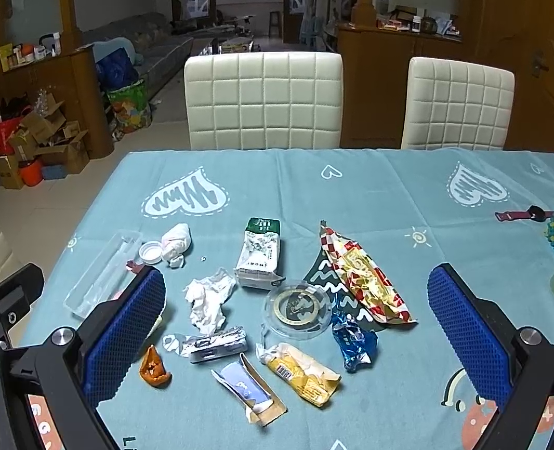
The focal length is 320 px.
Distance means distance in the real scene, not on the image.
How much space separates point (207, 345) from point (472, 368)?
1.009 feet

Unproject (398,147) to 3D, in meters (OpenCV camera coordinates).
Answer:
(0.890, -0.550, 2.173)

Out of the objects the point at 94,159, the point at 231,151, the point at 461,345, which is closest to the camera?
the point at 461,345

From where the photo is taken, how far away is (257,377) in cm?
33.7

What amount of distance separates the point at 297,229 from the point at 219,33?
5.02 meters

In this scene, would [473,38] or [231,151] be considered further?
[473,38]

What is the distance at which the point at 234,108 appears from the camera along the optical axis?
0.75m

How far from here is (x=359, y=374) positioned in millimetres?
336

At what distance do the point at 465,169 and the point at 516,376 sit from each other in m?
0.72

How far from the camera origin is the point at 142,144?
2344mm

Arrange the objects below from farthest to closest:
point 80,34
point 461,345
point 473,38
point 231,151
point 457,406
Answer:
point 80,34
point 473,38
point 231,151
point 457,406
point 461,345

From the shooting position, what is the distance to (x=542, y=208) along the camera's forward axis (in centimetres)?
52.7

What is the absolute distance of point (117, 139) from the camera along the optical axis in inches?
95.13

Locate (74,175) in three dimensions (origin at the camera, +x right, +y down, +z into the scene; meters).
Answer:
(-1.526, -0.318, 2.035)

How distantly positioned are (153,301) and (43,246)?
1.90 metres

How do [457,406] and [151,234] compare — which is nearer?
[457,406]

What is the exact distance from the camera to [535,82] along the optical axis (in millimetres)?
1139

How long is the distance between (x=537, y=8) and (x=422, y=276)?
1.67 m

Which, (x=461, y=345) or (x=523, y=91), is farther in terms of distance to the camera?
(x=523, y=91)

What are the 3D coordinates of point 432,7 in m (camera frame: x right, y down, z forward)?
(1.118, -1.534, 1.709)

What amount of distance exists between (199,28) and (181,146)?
383.1 cm

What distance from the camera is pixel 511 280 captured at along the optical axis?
40.8cm

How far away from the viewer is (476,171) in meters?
0.64
